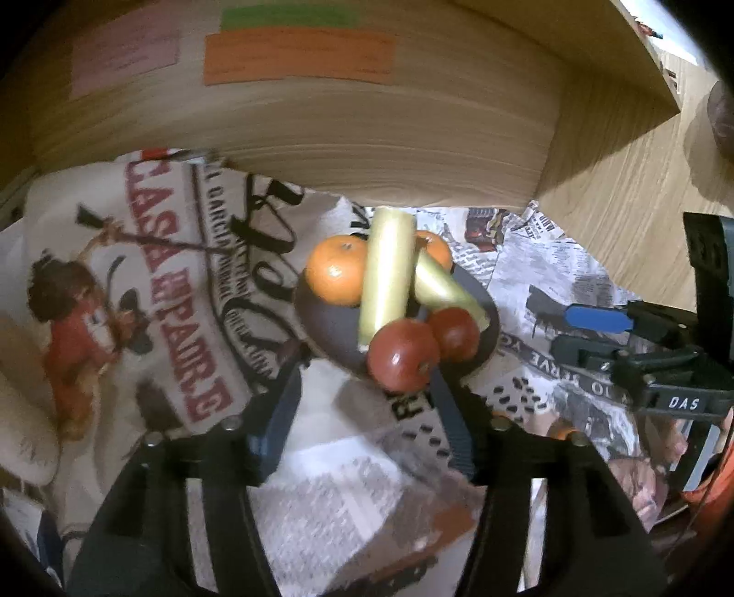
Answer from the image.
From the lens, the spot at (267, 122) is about 0.248 metres away.
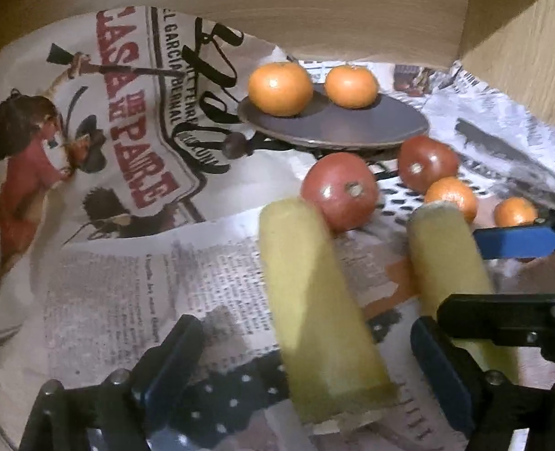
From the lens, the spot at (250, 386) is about 0.100 metres away.
